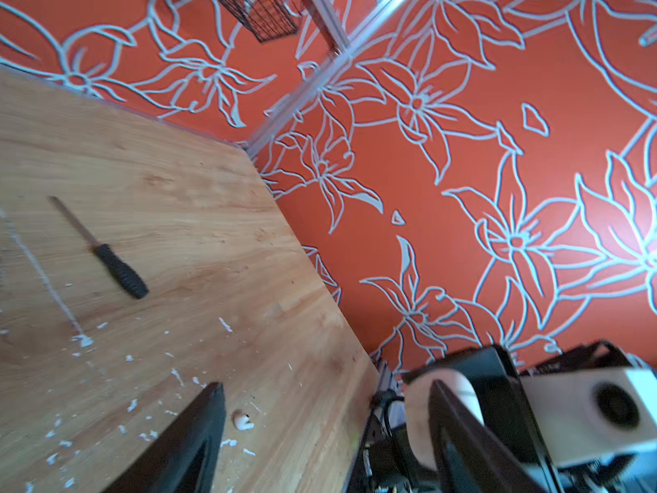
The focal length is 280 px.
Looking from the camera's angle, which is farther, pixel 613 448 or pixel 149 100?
pixel 149 100

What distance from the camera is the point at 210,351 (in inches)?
14.99

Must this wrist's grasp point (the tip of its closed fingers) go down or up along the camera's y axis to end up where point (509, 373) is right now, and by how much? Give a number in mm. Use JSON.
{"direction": "down", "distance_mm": 44}

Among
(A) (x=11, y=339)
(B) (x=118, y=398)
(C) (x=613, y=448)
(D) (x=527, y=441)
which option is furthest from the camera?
(B) (x=118, y=398)

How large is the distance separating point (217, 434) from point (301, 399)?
0.423 metres

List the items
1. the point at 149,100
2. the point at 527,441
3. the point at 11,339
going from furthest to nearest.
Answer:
the point at 149,100, the point at 11,339, the point at 527,441

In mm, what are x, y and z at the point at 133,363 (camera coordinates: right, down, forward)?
(-212, 118, 300)

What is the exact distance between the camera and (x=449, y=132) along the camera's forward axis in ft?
2.284

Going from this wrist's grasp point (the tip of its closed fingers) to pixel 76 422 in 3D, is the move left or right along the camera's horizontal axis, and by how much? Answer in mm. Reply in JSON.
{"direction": "left", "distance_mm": 218}

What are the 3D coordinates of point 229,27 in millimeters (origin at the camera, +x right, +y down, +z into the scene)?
(-193, -399, 520)

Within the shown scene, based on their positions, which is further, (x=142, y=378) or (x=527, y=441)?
(x=142, y=378)

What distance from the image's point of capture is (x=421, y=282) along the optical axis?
2.501 ft

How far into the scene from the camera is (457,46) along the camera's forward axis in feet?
2.187

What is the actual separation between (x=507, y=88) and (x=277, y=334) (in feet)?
2.383

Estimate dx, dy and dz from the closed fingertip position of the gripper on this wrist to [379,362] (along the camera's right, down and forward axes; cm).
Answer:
(15.0, 26.7, 72.3)

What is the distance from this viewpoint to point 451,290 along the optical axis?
0.738m

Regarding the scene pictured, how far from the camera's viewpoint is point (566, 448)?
18.2 centimetres

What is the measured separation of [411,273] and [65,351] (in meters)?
0.698

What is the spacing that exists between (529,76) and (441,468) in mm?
810

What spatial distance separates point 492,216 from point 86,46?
856 millimetres

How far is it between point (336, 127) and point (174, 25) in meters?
0.442

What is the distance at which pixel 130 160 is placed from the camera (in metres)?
0.444

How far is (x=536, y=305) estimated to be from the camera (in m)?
0.677

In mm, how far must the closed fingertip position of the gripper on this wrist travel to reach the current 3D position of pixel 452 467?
42

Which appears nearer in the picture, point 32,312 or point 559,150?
point 32,312

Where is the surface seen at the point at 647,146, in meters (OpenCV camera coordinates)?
(0.661, -0.193, 0.575)

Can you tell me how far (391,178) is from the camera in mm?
756
